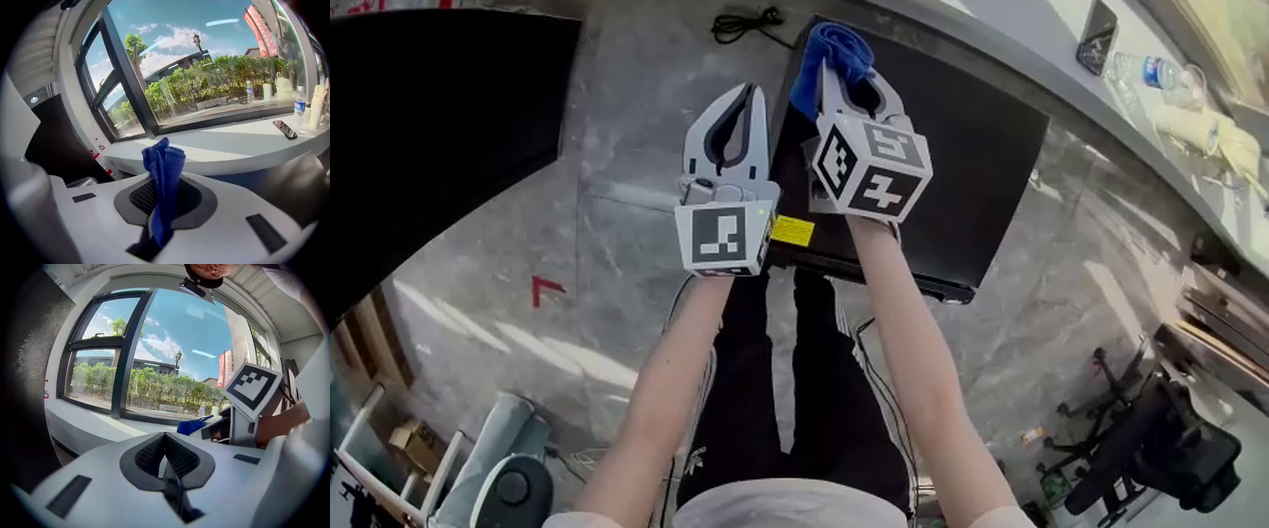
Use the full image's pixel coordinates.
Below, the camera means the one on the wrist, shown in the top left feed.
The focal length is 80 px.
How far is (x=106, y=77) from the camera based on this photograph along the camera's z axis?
56.7 centimetres

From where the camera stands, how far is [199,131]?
1.626 feet

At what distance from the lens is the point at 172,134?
24.14 inches

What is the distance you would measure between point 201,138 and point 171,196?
407 mm

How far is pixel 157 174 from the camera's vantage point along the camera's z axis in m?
0.078

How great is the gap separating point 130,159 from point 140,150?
9.8 centimetres

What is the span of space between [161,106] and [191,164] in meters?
0.509

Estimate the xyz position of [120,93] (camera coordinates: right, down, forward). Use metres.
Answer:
(-0.481, -0.406, 0.670)

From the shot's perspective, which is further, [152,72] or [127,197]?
[152,72]

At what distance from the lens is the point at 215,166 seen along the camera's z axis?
27.7 cm

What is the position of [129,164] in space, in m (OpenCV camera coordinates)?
(-0.322, 0.260, 0.587)

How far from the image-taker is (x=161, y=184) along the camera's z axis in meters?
0.076

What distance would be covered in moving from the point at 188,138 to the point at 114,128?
1.121 meters

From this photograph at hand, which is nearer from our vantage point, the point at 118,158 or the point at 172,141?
the point at 172,141

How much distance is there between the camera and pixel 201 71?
414 mm

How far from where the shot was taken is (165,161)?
0.080 meters

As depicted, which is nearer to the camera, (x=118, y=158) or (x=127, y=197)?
(x=127, y=197)

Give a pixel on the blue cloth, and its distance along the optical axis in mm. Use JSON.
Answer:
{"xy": [163, 157], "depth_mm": 82}
